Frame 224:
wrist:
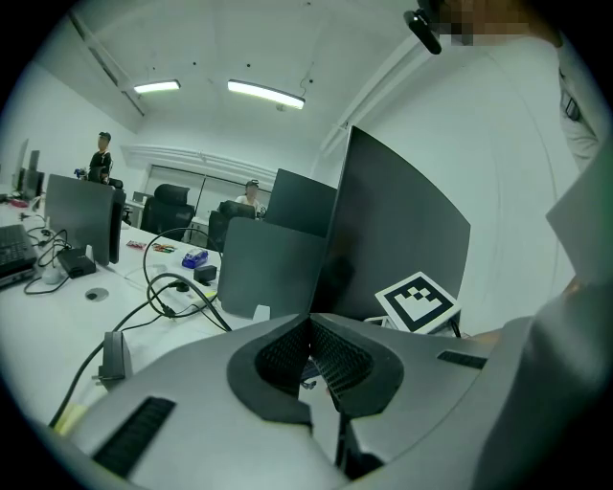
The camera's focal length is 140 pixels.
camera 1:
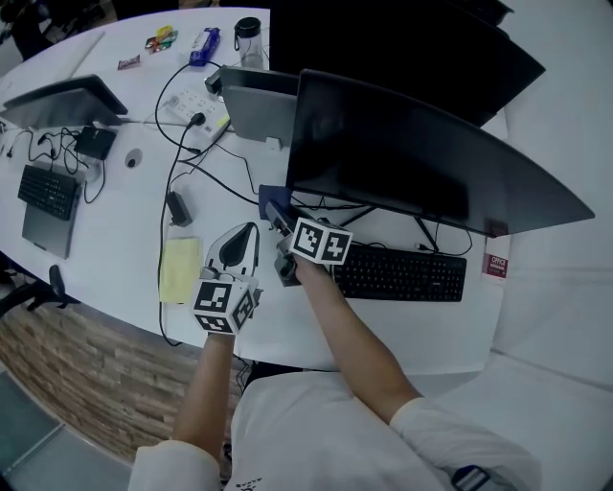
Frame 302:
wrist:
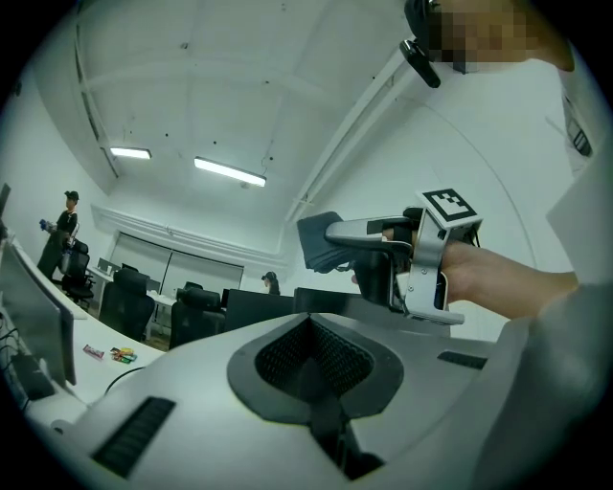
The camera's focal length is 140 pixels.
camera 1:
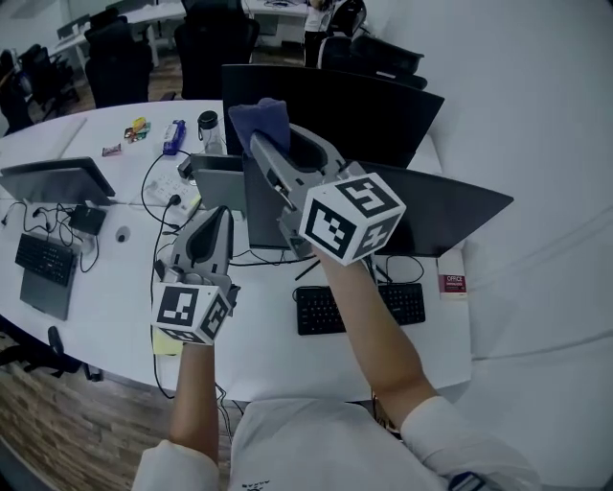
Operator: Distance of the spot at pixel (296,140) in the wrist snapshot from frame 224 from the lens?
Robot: approx. 2766 mm
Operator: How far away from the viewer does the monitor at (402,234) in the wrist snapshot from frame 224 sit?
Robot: approx. 261 mm
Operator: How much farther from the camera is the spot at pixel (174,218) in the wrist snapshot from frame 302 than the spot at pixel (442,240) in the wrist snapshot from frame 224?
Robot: 2111 mm
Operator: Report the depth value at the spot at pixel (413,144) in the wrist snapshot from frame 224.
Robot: approx. 1037 mm
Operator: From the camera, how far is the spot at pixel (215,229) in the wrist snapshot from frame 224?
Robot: approx. 1344 mm
